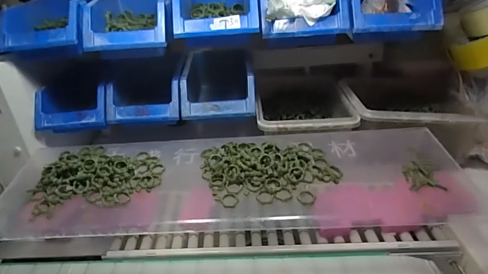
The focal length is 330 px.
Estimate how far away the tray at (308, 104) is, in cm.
60.1
